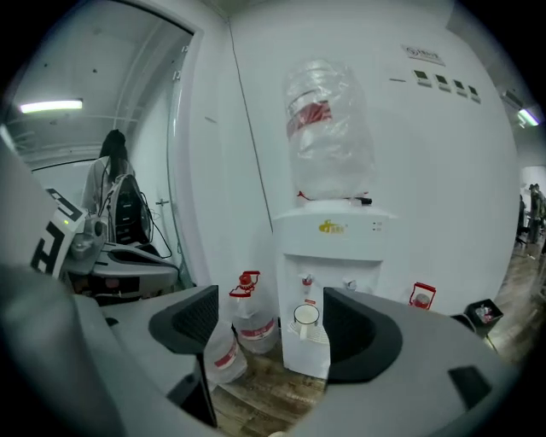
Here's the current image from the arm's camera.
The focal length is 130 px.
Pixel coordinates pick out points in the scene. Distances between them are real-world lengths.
Operator: How far would I have to move to get from point 266,202 to point 264,270 in a straight line?
Robot: 15.6 inches
Operator: I want to know how far point 209,222 is from the camera.
Robot: 25.9 inches
Operator: Give me the depth of point 175,182.
Robot: 19.7 inches
Operator: What's the z-distance of point 257,189 from the camera?
Robot: 24.9 inches
Operator: Guess how far point 330,268 is from the lens.
Robot: 12.8 inches
Operator: What's the as-the-crow-flies distance from point 257,189 to point 330,268?
Robot: 19.0 inches
